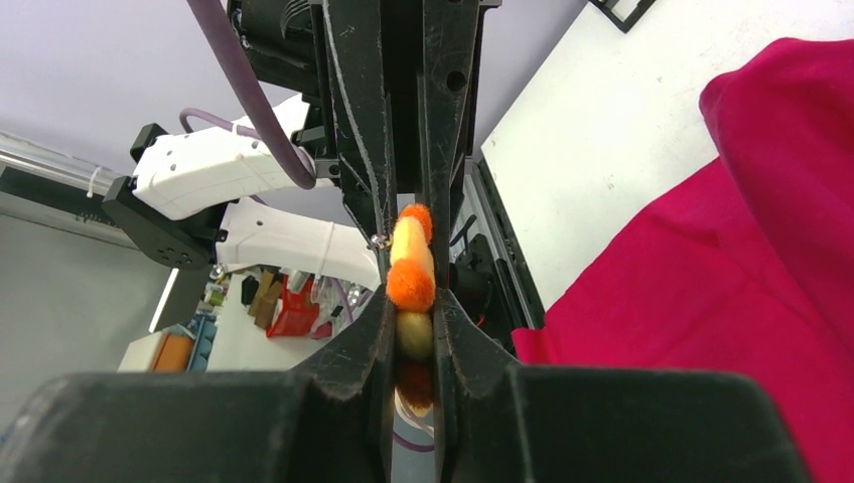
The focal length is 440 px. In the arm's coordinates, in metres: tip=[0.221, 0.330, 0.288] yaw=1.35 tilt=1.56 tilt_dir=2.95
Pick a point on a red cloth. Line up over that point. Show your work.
Red cloth: at (716, 289)
Spot straight below the gripper: (801, 419)
Gap right in the image ≈ -0.010 m
Gap up in the image ≈ 0.098 m
Image right, in the arm's axes = (cos(yaw), sin(yaw)) = (cos(1.35), sin(1.35)) = (0.219, 0.976)
Image up, in the arm's axes = (-sin(yaw), cos(yaw)) = (-0.976, 0.219)
Move = gap right * image right + gap up * image up = -0.010 * (0.219, 0.976) + 0.098 * (-0.976, 0.219) = (-0.098, 0.012) m
New position = tip + move = (0.221, 0.330) + (-0.098, 0.012) = (0.123, 0.342) m
Distance to move = sqrt((-0.098)^2 + 0.012^2) = 0.099 m
Lined up before moving (within 0.02 m)? 0.099 >= 0.02, so no
